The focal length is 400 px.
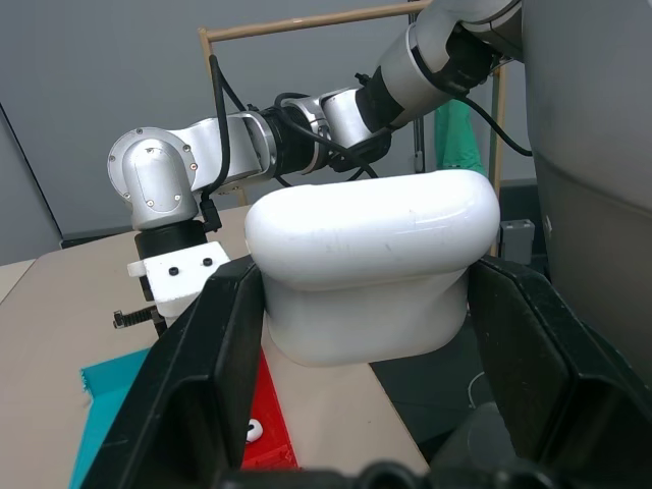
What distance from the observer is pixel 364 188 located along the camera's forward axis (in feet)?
0.277

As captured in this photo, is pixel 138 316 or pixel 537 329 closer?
pixel 537 329

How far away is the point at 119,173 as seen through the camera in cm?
27.1

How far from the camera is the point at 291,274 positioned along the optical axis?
8.1 centimetres

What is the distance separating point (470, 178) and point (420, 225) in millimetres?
17

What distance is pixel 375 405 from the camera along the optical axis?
0.284m

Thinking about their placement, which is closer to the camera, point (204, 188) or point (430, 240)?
point (430, 240)

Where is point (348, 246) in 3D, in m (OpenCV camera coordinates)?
(0.004, 0.000, 0.079)

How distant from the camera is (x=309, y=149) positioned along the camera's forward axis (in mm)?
354

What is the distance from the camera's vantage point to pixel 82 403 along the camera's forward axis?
32.3cm

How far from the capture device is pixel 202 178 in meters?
0.294

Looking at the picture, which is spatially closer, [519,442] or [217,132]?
[519,442]

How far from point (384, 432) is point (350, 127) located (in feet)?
0.823

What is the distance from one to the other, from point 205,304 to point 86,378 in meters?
0.319

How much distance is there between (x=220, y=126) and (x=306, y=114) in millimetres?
87

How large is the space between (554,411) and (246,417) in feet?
0.175

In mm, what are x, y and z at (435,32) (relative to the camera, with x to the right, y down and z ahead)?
(81, -159, 298)

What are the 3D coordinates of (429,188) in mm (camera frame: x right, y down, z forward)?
(21, -12, 83)

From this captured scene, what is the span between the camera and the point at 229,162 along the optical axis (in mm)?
301

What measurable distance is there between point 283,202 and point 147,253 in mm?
222

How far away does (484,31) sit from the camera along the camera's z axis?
274 millimetres
